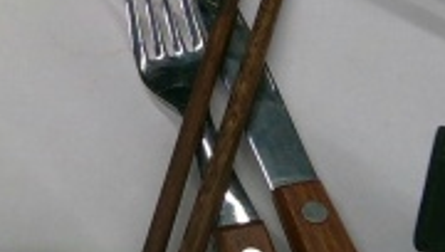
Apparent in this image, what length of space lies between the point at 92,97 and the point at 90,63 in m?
0.01

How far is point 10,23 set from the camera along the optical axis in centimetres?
18.6

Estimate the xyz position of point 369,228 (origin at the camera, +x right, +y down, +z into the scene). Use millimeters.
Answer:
(35, 26, 148)

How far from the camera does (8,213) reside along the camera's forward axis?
14.2cm

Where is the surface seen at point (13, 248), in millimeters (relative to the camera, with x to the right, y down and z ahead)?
(-55, 33, 136)

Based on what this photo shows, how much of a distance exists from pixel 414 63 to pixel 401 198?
0.164 ft

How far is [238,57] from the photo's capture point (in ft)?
0.57

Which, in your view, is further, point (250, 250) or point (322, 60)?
point (322, 60)

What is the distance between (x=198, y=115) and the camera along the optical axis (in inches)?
6.08

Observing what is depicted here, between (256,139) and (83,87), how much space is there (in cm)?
5.8

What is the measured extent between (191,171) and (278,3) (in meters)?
0.07

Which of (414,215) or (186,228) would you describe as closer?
(186,228)

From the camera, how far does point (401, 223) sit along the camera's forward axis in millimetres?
149

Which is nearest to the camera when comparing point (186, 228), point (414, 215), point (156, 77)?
point (186, 228)

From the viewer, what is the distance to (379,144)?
16.3cm

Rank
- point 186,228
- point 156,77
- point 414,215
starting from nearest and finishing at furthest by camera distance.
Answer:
point 186,228, point 414,215, point 156,77

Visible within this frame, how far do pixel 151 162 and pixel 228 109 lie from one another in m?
0.03

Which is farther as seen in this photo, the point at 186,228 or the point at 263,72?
the point at 263,72

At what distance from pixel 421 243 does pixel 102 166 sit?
0.09m

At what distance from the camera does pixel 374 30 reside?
0.19 m

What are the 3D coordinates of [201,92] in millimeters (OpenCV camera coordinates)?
(-7, -10, 159)

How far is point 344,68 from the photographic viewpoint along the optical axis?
0.18 metres

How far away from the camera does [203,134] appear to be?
154mm
